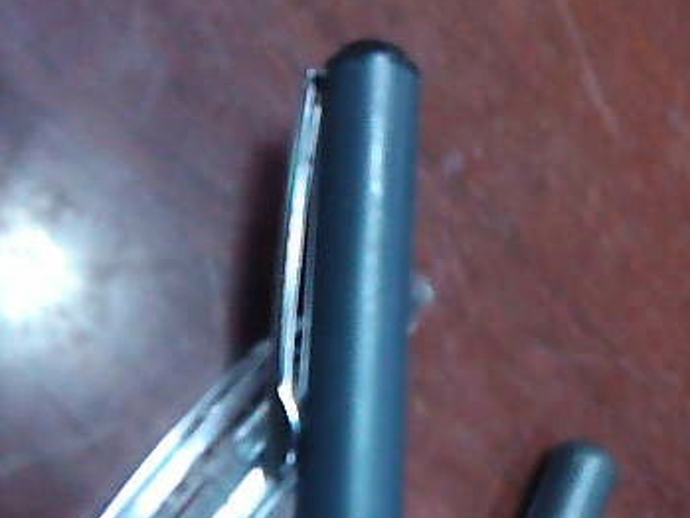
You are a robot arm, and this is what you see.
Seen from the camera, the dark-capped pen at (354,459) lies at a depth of 83 millimeters.
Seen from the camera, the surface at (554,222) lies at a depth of 131 millimeters.
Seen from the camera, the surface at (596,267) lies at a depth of 133 millimeters.
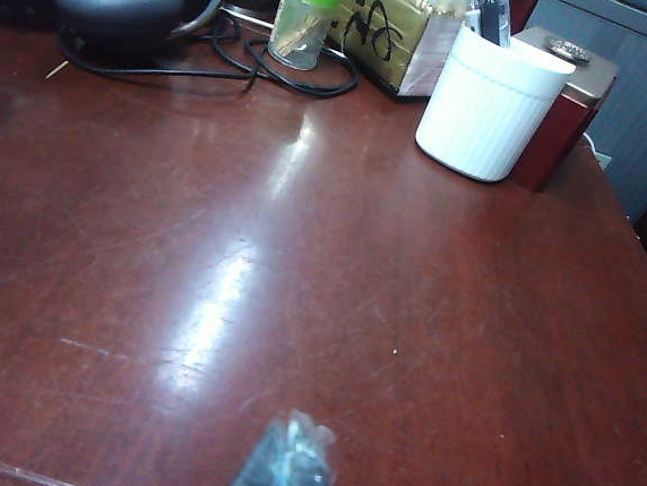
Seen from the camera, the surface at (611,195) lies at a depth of 472 millimeters.
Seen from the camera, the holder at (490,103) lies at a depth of 378 millimeters.
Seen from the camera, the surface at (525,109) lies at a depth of 374 millimeters.
